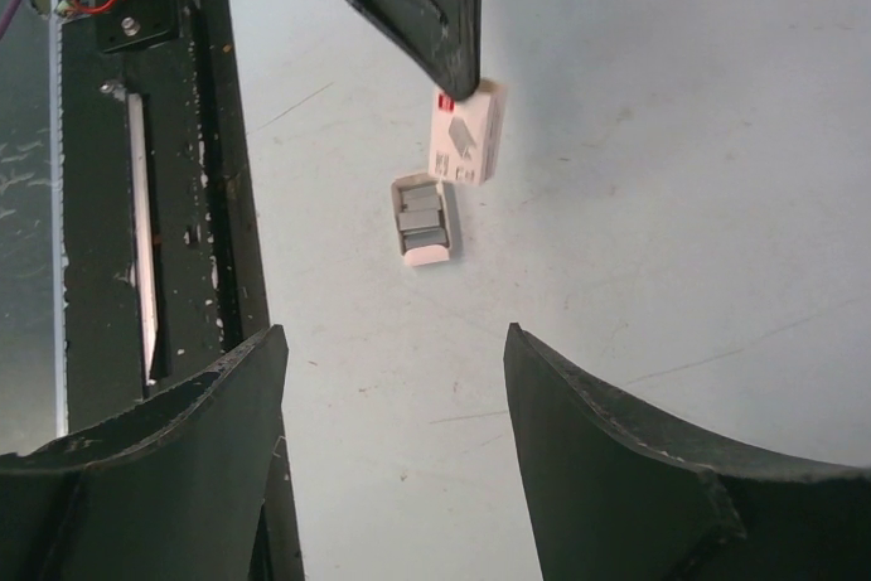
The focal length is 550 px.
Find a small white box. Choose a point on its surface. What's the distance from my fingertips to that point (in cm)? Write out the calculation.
Where the fingertips would meet: pixel (393, 340), depth ≈ 14.9 cm
Small white box: pixel (467, 121), depth ≈ 26.4 cm
Ahead = object depth − fingertip depth = 26.4 − 14.9 = 11.5 cm
Right of the fingertips ≈ 3.5 cm
Down from the fingertips ≈ -9.3 cm
Distance = √(ahead² + right² + down²) = √(11.5² + 3.5² + (-9.3)²) = 15.2 cm
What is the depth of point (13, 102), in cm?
45.4
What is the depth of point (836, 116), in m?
0.343
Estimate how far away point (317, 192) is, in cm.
39.0
